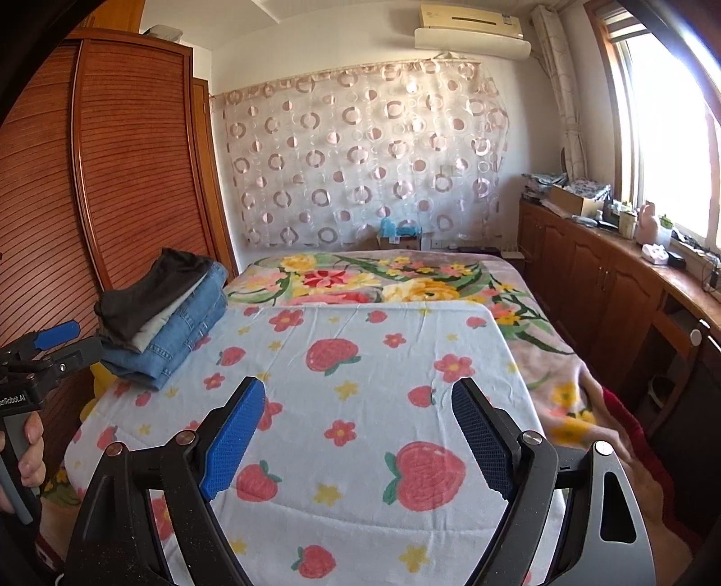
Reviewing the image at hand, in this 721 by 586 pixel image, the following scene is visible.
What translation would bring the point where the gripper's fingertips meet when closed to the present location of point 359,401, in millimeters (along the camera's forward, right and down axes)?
(258, 1, 90)

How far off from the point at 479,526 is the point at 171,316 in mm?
526

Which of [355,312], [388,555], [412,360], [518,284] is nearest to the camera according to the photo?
[388,555]

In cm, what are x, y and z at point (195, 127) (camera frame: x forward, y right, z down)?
(107.9, -84.0, -94.1)

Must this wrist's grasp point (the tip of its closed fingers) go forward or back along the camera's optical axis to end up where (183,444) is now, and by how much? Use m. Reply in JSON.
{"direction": "back", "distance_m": 0.058}

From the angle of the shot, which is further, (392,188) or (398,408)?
(392,188)

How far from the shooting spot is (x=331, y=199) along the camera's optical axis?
85.20 inches

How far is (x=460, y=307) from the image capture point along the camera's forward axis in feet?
1.844

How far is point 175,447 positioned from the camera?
0.226 ft

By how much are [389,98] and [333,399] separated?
214.4cm

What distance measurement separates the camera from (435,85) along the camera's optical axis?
5.191 ft

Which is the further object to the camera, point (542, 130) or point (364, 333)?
point (542, 130)

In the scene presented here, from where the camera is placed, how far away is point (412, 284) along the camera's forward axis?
128.8cm

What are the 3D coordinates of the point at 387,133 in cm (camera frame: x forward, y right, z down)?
(184.5, 21.5, -131.6)

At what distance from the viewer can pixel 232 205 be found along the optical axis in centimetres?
227.2

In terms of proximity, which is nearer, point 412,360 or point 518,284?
point 412,360

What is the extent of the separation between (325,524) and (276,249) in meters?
2.439

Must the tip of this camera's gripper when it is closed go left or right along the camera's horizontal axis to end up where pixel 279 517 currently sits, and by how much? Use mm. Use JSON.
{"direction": "left", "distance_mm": 87}

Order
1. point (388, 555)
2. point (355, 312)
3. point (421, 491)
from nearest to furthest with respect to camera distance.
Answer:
1. point (388, 555)
2. point (421, 491)
3. point (355, 312)

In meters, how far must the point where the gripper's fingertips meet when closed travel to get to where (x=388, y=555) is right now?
0.215

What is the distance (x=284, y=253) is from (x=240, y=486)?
2.352 m

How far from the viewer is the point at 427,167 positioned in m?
1.943

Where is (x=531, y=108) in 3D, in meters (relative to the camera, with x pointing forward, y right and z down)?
(1.520, 1.364, -1.588)

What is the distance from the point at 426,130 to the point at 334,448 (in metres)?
2.167

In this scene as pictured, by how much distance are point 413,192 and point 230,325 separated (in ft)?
6.245

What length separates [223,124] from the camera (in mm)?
1853

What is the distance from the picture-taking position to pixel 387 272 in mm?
1421
